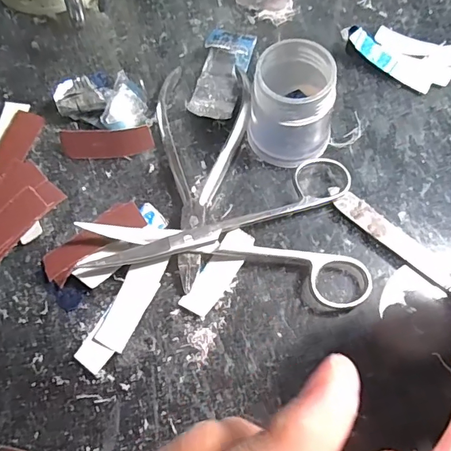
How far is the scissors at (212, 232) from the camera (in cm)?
22.0
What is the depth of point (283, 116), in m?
0.209
